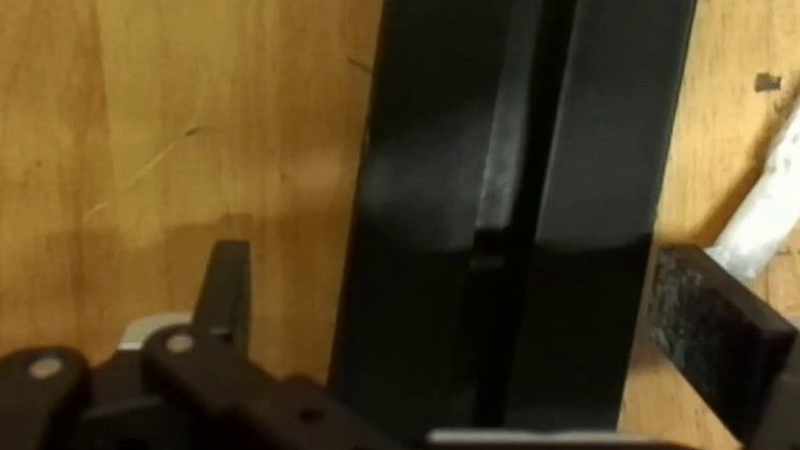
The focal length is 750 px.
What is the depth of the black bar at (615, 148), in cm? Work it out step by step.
Actual size ≈ 2.4 cm
Edge pixels: (554, 138), (665, 157)
Size in the image = sqrt((665 - 554)^2 + (157 - 138)^2) = 113 px
Depth = focal length * actual size / size in the image = 750 * 2.4 / 113 = 15.9 cm
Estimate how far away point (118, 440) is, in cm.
11.2
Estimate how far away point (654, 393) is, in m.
0.181
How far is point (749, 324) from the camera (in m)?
0.125
